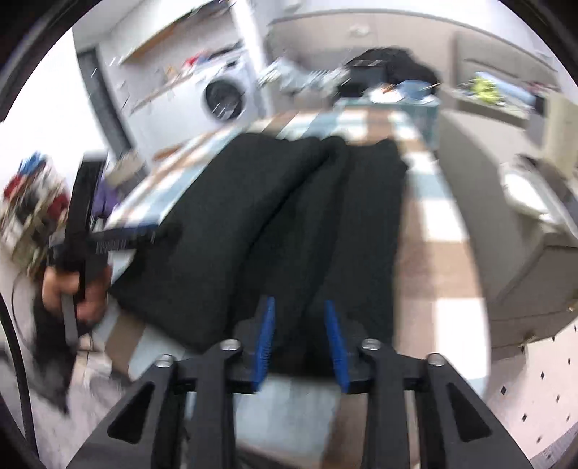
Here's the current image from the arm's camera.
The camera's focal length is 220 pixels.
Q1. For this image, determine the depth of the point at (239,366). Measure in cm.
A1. 6.9

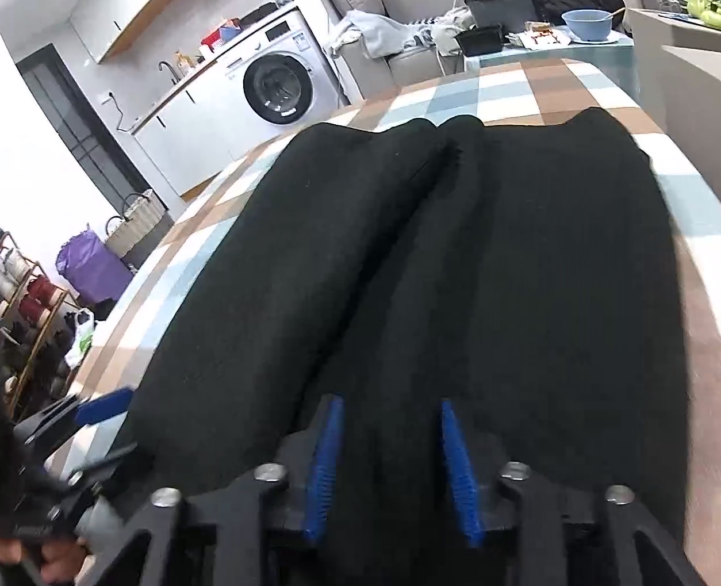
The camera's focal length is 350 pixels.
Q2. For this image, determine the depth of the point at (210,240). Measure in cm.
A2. 39.1

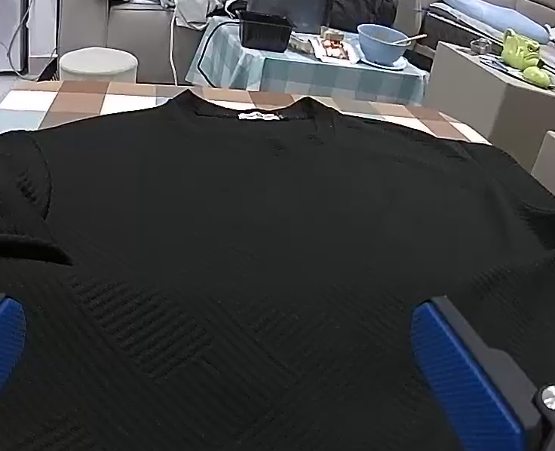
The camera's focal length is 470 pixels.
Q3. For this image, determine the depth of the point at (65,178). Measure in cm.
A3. 41.3

